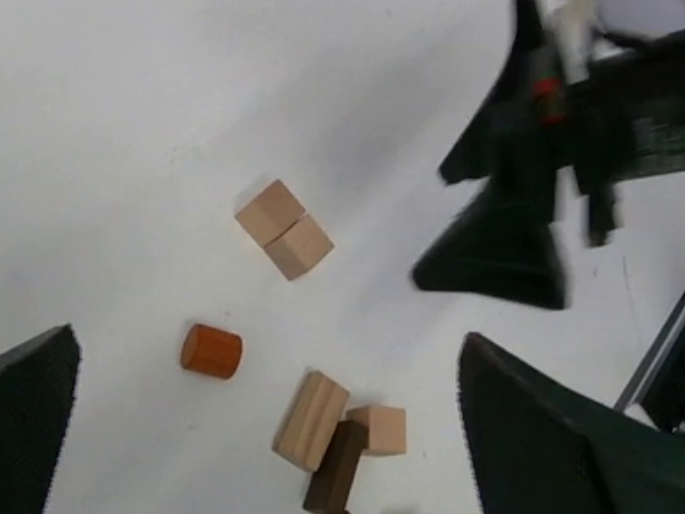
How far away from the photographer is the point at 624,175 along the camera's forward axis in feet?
1.020

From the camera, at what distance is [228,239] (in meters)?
0.472

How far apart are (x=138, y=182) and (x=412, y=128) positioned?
0.253 m

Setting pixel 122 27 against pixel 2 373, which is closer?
pixel 2 373

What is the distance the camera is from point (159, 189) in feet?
1.493

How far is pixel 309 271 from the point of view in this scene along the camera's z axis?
499 mm

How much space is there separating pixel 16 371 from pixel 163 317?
32.1 centimetres

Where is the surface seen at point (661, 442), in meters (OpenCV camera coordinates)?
(0.041, 0.024, 0.091)

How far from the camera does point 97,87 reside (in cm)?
45.2

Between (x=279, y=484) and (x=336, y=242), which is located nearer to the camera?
(x=279, y=484)

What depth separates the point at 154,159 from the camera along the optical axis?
1.507 feet

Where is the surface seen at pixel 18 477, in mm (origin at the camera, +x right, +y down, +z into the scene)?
(-56, 38, 115)

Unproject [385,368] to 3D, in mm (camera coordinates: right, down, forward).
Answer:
(31, 82, 510)

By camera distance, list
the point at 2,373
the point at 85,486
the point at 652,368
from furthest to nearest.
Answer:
the point at 652,368, the point at 85,486, the point at 2,373

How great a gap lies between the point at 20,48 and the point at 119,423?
0.247 meters

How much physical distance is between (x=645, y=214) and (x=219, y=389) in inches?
20.19

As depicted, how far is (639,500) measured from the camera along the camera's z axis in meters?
0.072

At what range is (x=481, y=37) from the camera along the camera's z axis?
686mm

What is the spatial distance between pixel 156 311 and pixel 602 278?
17.27 inches

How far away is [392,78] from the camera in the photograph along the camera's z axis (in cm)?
60.3

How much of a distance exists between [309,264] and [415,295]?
0.373 feet

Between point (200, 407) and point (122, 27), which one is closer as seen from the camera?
point (200, 407)

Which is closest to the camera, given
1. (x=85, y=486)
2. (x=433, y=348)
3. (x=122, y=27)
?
(x=85, y=486)
